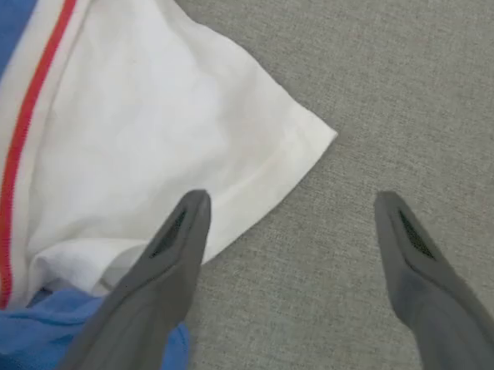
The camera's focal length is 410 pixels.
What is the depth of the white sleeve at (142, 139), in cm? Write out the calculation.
Actual size ≈ 12.1 cm
Opposite edges: (29, 263), (232, 42)
Size in the image = √((232 - 29)² + (263 - 42)²) = 300 px
Depth = focal length × actual size / size in the image = 410 × 12.1 / 300 = 16.5 cm
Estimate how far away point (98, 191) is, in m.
0.16
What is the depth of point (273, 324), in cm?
16.8
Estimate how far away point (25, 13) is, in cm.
16.5
